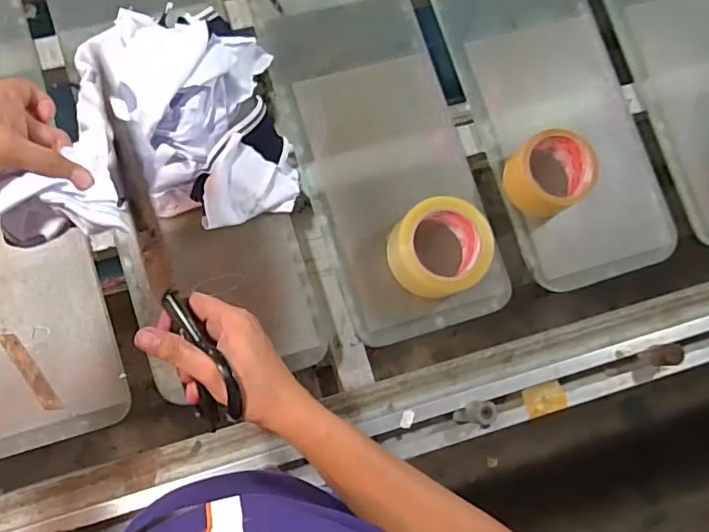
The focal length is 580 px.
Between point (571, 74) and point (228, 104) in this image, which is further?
point (571, 74)

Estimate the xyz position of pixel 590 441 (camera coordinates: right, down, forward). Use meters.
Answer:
(0.567, 0.430, 1.455)

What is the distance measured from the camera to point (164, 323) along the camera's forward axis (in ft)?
1.439

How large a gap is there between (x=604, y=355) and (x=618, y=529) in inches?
39.06

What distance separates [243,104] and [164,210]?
0.151 metres

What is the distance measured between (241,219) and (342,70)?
22.2cm

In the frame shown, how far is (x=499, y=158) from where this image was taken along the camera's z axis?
73.1 centimetres

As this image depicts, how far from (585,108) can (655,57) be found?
0.413ft

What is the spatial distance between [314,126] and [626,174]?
14.87 inches

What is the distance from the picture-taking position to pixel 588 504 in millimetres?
1421

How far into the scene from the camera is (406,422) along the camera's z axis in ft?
2.030

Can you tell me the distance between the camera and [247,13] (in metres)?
0.708

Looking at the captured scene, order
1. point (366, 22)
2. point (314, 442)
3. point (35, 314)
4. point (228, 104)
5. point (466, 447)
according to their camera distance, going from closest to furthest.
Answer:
point (314, 442), point (35, 314), point (228, 104), point (366, 22), point (466, 447)

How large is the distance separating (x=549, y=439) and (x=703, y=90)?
0.885m

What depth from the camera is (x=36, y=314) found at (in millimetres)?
588

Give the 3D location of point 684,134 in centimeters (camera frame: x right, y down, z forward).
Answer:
(40.1, -15.9, 78.5)

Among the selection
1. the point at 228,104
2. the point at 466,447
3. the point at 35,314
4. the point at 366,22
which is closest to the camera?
the point at 35,314

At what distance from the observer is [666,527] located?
148.0 cm

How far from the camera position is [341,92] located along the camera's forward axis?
700 millimetres

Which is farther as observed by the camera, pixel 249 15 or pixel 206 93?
pixel 249 15

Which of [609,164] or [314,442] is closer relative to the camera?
[314,442]

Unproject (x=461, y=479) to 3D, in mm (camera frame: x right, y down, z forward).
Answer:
(255, 521, 1406)

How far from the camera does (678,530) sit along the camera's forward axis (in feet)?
4.867
